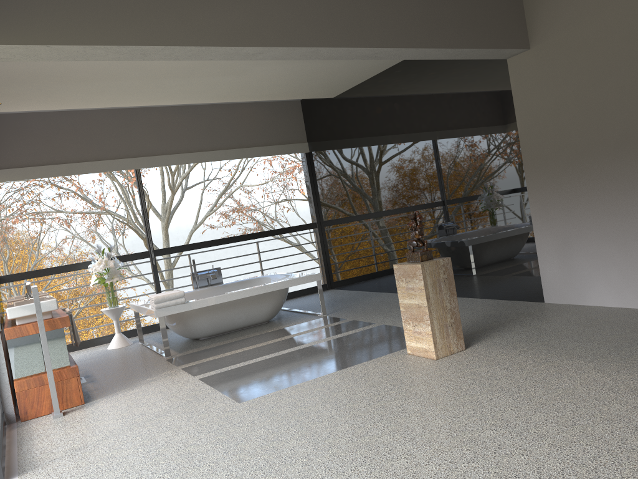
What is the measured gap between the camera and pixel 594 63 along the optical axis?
444 centimetres

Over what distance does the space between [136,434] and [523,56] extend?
441cm

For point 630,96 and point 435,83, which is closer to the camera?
point 630,96

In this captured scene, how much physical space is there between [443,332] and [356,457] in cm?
160

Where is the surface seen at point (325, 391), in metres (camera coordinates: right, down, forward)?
(0.04, 1.04, 3.67)

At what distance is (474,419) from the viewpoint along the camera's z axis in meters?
2.81

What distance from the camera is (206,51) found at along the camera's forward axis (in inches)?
140

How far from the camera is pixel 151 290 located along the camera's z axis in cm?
878

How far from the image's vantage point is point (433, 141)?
6181 mm

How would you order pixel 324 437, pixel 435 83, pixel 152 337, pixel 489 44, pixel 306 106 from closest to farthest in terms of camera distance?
pixel 324 437
pixel 489 44
pixel 435 83
pixel 152 337
pixel 306 106

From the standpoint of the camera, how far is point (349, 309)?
6.62 metres

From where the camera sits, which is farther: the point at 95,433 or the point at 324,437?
the point at 95,433

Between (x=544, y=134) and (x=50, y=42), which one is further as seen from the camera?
(x=544, y=134)

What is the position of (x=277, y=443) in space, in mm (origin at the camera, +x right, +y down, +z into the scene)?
(-220, 1108, 2929)

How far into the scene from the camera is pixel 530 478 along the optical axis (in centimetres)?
216

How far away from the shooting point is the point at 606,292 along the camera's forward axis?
183 inches

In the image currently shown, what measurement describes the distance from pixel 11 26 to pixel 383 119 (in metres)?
4.67

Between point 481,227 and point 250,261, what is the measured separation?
497cm

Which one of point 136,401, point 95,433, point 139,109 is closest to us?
point 95,433

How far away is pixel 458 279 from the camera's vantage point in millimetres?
6192

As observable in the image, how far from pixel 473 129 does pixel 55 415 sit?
14.9 ft

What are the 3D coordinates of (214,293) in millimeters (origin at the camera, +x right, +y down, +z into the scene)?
(-1322, 752, 6997)

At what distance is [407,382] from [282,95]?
463 cm
